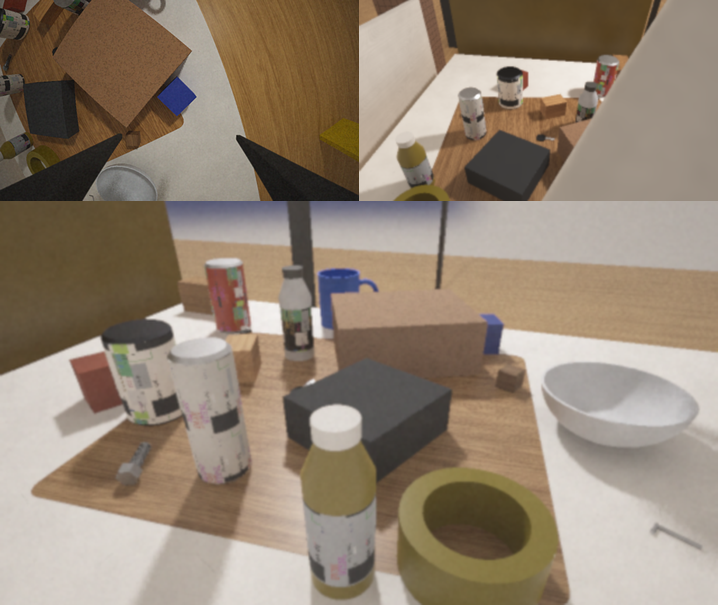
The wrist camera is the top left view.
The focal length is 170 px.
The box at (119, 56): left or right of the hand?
Left

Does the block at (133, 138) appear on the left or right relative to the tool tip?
Left

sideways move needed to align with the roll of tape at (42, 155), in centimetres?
Left: 36.2 centimetres

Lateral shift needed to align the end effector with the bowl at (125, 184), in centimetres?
Left: 13.9 centimetres

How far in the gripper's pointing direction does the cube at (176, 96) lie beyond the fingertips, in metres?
Around 0.177 metres

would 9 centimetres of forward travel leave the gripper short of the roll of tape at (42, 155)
Yes

